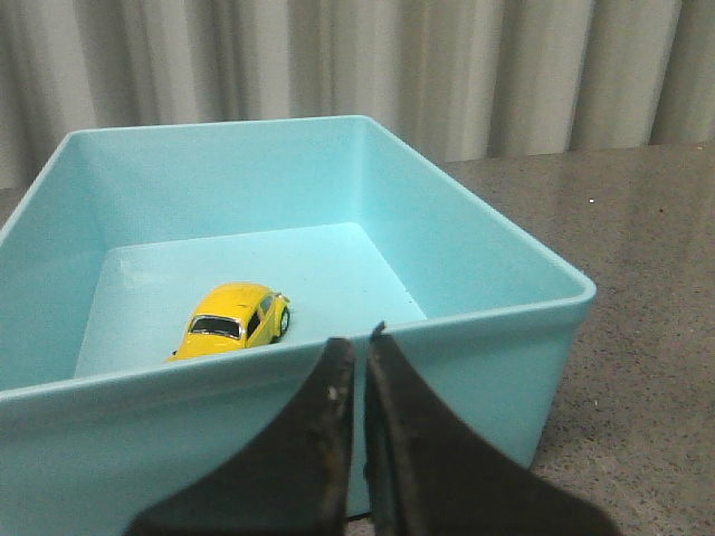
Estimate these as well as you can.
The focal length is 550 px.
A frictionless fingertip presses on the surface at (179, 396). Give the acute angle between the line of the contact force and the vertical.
Around 87 deg

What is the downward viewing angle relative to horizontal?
Around 29 deg

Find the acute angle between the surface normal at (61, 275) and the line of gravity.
Around 87 deg

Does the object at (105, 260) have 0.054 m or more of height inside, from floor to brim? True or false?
True

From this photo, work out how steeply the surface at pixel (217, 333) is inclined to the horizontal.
Around 26 deg

